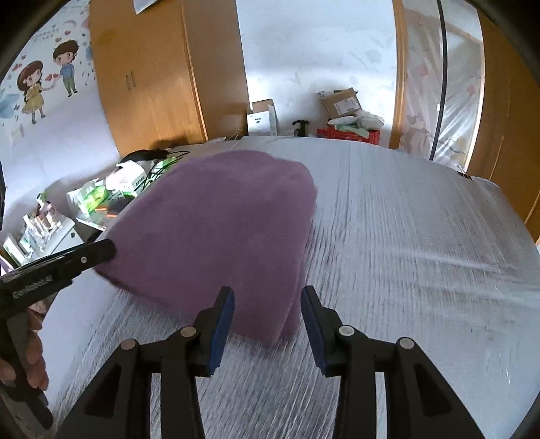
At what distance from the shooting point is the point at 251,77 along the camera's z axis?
1.06 metres

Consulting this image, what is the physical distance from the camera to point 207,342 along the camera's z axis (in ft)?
0.23

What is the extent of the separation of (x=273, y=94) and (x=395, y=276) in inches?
52.99

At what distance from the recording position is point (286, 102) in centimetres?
112.7

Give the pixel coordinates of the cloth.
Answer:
(215, 229)

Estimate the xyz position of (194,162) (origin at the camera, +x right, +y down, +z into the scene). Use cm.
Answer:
(-9.9, -10.1, 25.6)

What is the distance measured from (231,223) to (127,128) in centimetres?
130.0

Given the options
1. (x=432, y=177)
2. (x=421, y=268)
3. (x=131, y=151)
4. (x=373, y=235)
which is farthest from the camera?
(x=131, y=151)

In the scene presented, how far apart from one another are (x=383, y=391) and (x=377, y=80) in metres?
1.36

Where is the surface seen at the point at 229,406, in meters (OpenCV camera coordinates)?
(-0.028, 0.124, 0.112)

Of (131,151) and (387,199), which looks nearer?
(387,199)

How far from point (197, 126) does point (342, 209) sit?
0.88 metres

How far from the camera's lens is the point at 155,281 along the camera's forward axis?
146 mm

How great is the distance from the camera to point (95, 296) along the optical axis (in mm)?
183

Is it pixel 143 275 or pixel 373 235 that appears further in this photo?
pixel 373 235

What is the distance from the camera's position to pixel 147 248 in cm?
16.1

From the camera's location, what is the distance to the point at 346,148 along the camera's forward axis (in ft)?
1.25

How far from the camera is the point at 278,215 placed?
0.588 feet
